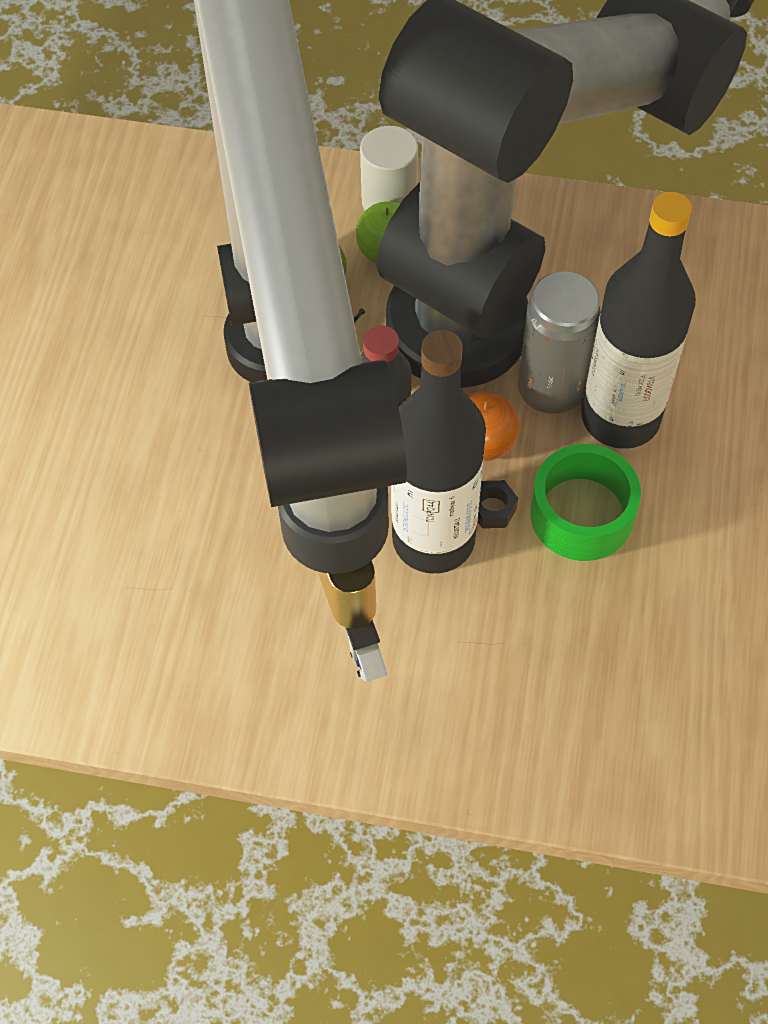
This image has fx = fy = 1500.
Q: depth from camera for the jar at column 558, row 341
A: 1.31 metres.
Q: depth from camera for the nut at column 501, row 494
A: 1.37 metres.
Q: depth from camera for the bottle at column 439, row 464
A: 1.18 metres.
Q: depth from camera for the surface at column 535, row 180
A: 1.56 metres.
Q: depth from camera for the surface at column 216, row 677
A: 1.30 metres.
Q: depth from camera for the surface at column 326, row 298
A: 0.87 metres.
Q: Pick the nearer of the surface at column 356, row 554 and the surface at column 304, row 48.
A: The surface at column 356, row 554.
